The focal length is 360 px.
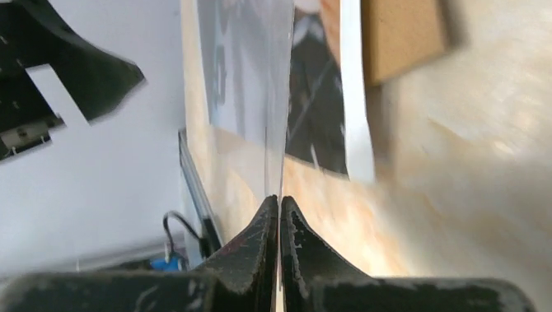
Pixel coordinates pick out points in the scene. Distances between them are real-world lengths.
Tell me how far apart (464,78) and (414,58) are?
0.057 ft

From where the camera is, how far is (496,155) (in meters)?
0.09

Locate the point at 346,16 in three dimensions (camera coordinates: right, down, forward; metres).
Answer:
(0.027, -0.053, 0.133)

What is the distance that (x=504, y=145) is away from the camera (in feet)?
0.30

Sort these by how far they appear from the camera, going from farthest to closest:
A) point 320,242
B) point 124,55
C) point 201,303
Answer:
point 124,55
point 320,242
point 201,303

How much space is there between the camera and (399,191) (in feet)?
0.43

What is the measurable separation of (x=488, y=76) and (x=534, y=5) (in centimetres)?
1.9

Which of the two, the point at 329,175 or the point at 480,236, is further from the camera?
the point at 329,175

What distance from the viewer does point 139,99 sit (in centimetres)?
59.2

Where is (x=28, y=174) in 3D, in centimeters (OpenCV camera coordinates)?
(-40.6, 3.0, 59.6)

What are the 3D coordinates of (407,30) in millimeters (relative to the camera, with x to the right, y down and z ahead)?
(42, -40, 111)

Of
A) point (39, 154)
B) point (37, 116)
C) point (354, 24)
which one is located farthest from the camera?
point (39, 154)

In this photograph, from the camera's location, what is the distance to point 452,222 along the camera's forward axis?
4.38 inches

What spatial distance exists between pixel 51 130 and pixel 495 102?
0.27 m

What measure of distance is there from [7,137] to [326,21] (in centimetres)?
21.6

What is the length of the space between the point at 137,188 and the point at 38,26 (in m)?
0.48

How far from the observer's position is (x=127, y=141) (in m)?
0.63

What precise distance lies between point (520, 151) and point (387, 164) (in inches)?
2.05

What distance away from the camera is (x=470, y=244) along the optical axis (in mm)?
106

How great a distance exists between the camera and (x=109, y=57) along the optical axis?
0.23 m

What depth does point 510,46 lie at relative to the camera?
86 mm

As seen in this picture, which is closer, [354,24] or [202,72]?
[354,24]

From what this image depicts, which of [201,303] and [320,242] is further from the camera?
[320,242]
